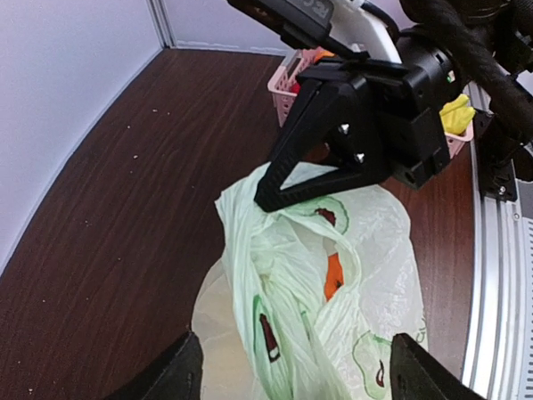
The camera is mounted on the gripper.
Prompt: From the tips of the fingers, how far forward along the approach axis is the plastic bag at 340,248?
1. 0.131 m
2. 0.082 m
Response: 2

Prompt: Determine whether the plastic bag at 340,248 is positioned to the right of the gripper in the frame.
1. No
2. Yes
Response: 2

